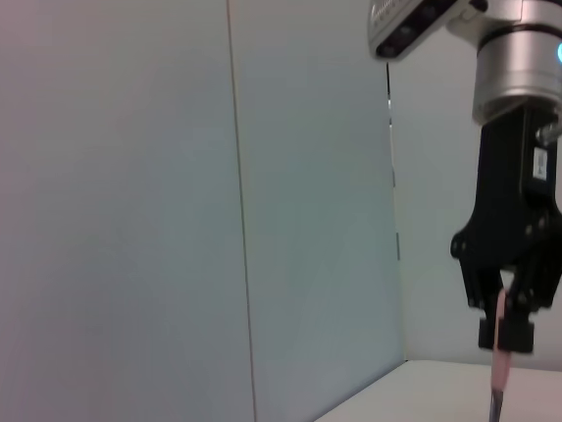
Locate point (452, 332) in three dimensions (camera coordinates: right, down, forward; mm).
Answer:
(256, 181, 893)

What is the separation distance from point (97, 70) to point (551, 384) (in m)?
0.66

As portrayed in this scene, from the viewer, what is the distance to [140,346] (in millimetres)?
490

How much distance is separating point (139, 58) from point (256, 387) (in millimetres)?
341

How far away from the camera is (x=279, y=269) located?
65.9cm

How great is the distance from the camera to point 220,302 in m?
0.57

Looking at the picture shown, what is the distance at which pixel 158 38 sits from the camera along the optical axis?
0.53m

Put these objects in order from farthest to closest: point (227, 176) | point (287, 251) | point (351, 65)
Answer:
point (351, 65) > point (287, 251) > point (227, 176)

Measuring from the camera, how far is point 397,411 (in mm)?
708

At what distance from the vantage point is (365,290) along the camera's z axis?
0.83 m

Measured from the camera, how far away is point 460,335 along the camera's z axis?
888 millimetres

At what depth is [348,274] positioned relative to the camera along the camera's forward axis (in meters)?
0.79

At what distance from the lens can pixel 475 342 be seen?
0.88m

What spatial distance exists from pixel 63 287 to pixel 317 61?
17.56 inches

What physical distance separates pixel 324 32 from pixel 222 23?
20.6cm

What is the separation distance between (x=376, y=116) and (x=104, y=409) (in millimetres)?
582

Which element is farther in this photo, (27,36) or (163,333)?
(163,333)

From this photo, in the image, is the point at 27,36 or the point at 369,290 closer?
the point at 27,36

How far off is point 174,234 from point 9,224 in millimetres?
153

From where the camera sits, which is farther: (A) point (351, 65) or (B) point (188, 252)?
(A) point (351, 65)

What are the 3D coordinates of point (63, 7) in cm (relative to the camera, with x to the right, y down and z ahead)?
(-16.0, -15.0, 44.8)

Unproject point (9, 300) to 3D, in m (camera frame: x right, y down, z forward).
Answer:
(-0.181, 0.060, 0.401)

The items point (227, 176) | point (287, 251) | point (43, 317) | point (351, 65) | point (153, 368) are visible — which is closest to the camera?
point (43, 317)
